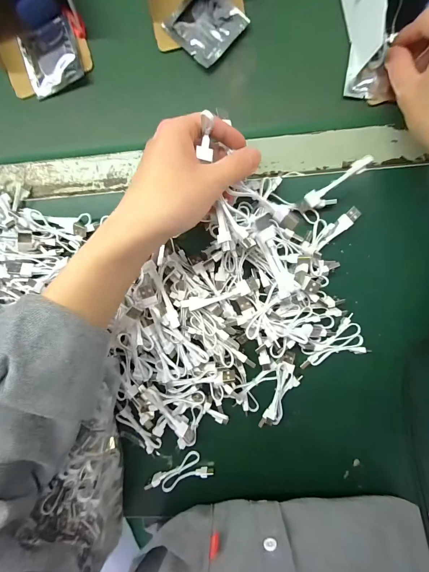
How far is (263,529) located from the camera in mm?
248

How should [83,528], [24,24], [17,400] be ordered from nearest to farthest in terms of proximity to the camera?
[17,400], [83,528], [24,24]

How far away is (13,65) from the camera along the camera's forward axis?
0.999 feet

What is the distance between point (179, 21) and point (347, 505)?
0.529m

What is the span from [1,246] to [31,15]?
0.242 m

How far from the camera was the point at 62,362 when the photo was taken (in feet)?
0.584

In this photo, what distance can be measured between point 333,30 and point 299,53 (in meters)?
0.038

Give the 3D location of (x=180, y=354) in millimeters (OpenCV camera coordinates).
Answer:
(-36, 71, 284)

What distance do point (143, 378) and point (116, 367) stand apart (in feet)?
0.113

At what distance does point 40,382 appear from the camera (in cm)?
17.0

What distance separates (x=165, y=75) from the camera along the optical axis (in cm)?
29.6

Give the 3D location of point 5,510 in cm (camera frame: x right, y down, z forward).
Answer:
(-13.5, 14.6, 17.7)

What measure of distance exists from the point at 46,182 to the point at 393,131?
379mm

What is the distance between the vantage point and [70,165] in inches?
12.04

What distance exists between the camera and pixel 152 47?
0.969 feet

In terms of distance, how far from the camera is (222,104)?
0.294m

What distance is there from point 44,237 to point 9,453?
211 mm

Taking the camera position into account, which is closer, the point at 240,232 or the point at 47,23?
the point at 240,232

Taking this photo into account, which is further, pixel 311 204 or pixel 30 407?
pixel 311 204

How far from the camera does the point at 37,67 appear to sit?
0.991 feet

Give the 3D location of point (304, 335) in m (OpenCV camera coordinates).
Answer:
(0.092, 0.050, 0.277)

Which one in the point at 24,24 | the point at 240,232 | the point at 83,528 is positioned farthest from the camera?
the point at 24,24
